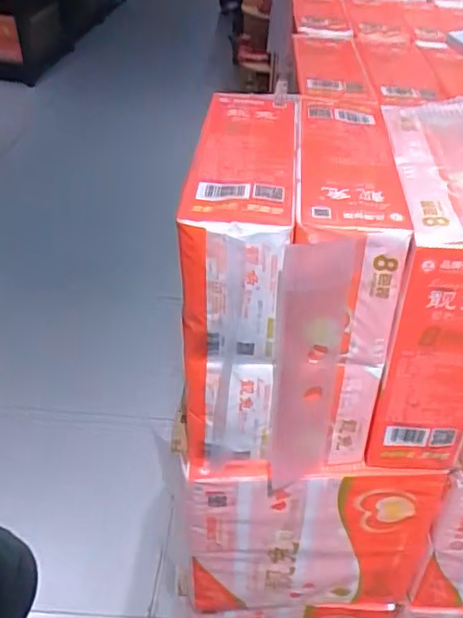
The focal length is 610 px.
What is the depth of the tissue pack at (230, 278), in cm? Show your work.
Opposite edges: (235, 93), (235, 460)
True size ≈ 38.0 cm
Size in the image = 460 - 93 = 367 px
Depth = focal length × true size / size in the image = 610 × 38.0 / 367 = 63.2 cm
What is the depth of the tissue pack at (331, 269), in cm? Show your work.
Opposite edges: (344, 100), (300, 477)
True size ≈ 38.7 cm
Size in the image = √((344 - 300)² + (477 - 100)²) = 380 px
Depth = focal length × true size / size in the image = 610 × 38.7 / 380 = 62.1 cm
